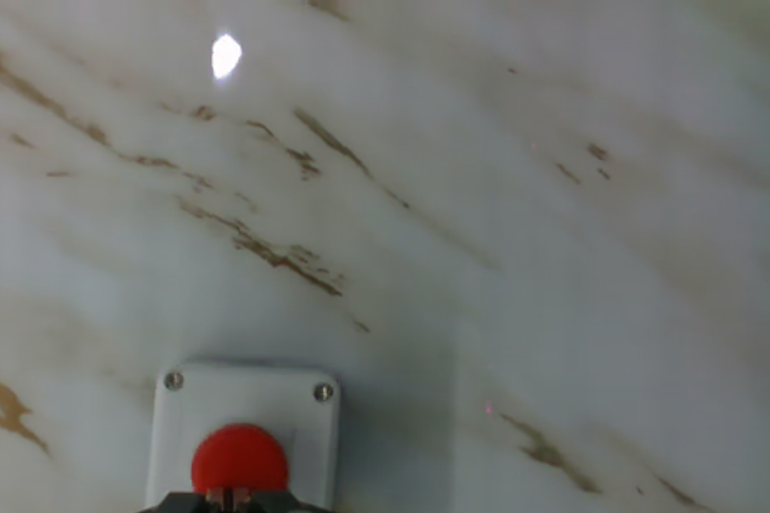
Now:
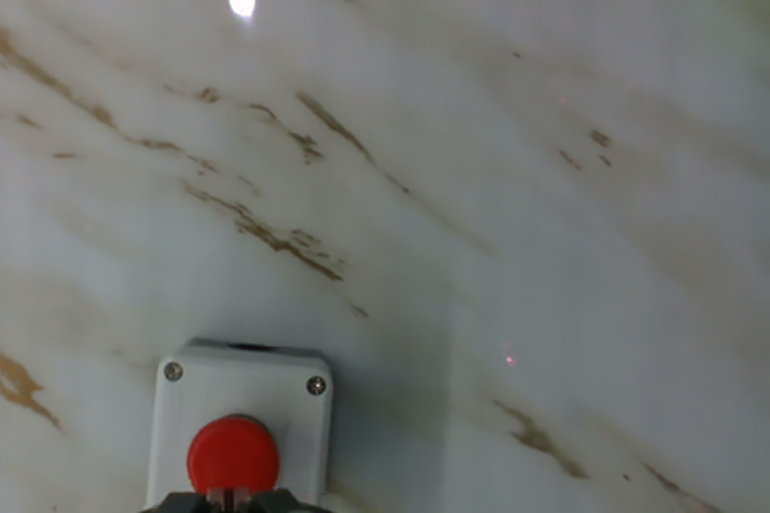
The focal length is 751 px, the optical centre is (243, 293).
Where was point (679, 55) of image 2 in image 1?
[665, 71]
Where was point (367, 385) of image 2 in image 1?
[370, 402]
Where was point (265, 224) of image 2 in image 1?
[263, 240]
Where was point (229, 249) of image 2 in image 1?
[225, 264]
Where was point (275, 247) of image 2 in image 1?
[273, 263]
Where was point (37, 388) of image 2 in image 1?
[25, 412]
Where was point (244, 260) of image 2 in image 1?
[241, 276]
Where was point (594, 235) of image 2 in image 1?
[592, 246]
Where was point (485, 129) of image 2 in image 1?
[480, 142]
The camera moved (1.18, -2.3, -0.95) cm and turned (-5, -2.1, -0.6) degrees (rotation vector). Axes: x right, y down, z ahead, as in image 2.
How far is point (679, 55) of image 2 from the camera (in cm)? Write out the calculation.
Same point in image 1: (665, 71)
Lens distortion: small
Without the rotation = (665, 71) rotated by (5, 2.1, 0.6) degrees = (719, -3)
Parallax in y = -3 - 55 = -58 px
Pixels from centre = -3 - 293 = -296 px
Depth = (focal length * move down - pixels from centre * move ahead) / parallax = (751 * (-2.3) - (-296) * (-0.95)) / (-58) = (-1727.3 - 281.2) / (-58) = -2008.5 / (-58) = 34.6 cm
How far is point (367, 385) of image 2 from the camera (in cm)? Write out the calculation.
Same point in image 1: (370, 402)
Lens distortion: small
Without the rotation = (370, 402) rotated by (5, 2.1, 0.6) degrees = (396, 338)
Parallax in y = 338 - 385 = -47 px
Pixels from centre = 338 - 293 = 45 px
Depth = (focal length * move down - pixels from centre * move ahead) / parallax = (751 * (-2.3) - 45 * (-0.95)) / (-47) = (-1727.3 - (-42.75)) / (-47) = -1684.55 / (-47) = 35.8 cm
